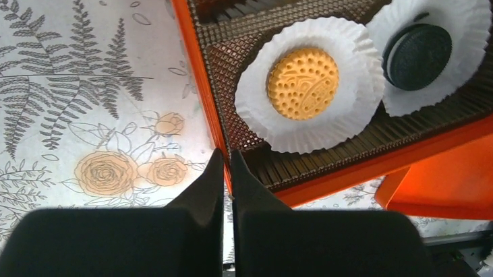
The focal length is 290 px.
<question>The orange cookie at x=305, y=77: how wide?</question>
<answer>about 0.047 m</answer>
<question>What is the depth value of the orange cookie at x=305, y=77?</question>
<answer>about 0.181 m</answer>
